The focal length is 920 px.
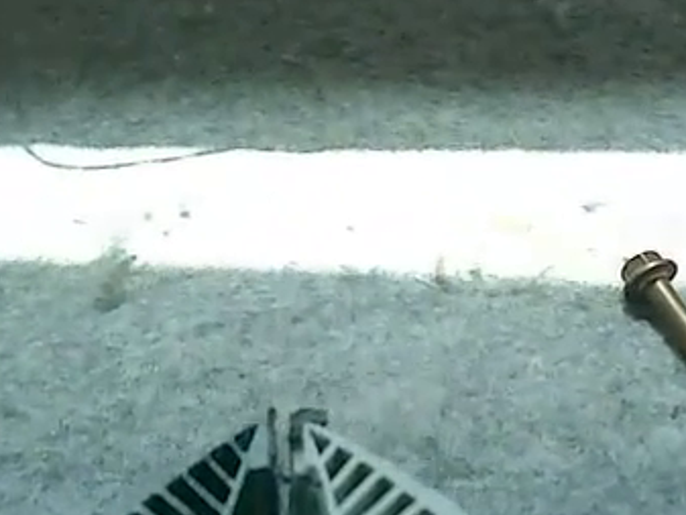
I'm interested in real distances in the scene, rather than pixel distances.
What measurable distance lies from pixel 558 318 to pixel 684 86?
0.163 m

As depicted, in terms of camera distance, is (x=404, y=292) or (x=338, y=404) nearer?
(x=338, y=404)

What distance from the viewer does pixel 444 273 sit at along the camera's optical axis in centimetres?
33.6

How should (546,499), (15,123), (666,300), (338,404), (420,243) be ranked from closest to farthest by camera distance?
(546,499), (338,404), (666,300), (420,243), (15,123)

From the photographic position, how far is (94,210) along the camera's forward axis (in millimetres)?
355

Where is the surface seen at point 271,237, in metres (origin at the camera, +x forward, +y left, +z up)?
(0.347, 0.027, 0.008)

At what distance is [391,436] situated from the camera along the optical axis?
0.936ft

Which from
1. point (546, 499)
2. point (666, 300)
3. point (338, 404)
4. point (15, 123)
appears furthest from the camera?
point (15, 123)

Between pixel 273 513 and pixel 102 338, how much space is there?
0.203 m

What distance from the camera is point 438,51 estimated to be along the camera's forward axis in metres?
0.439

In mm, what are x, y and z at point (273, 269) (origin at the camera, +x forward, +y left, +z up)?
(335, 25, -4)

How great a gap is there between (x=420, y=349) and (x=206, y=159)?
0.128 metres

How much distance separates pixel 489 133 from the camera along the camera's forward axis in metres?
0.396

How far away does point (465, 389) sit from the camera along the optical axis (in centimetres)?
29.9

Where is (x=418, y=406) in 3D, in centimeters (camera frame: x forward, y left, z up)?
(29.4, -2.4, -4.8)

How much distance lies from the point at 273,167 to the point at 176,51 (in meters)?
0.097

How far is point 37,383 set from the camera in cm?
29.6

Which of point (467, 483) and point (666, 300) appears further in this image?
point (666, 300)

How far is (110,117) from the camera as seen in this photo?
1.303 feet

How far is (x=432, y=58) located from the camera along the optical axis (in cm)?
43.5

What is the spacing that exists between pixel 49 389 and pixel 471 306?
0.146m

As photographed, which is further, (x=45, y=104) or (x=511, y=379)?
(x=45, y=104)

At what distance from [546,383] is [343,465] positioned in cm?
19.7
